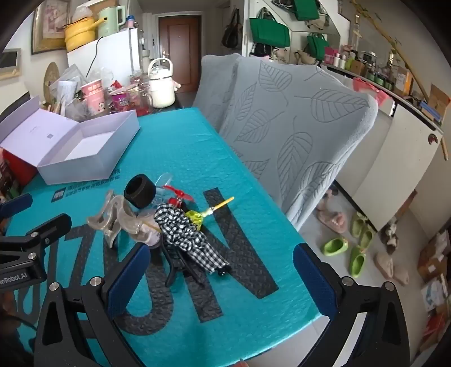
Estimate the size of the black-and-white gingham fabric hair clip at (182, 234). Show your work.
Actual size ≈ 8.8 cm
Endpoints: (157, 206), (216, 271)
Apparent size = √((216 - 157)² + (271 - 206)²) = 88 px
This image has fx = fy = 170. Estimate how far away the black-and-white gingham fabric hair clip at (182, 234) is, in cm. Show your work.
Depth = focal length · actual size / apparent size = 170 · 8.8 / 88 = 17.0 cm
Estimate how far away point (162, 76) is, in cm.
48.2
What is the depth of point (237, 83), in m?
0.470
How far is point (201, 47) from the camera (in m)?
2.672
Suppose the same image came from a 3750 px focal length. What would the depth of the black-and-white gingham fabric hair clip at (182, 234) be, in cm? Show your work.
Depth = focal length · actual size / apparent size = 3750 · 8.8 / 88 = 375.0 cm
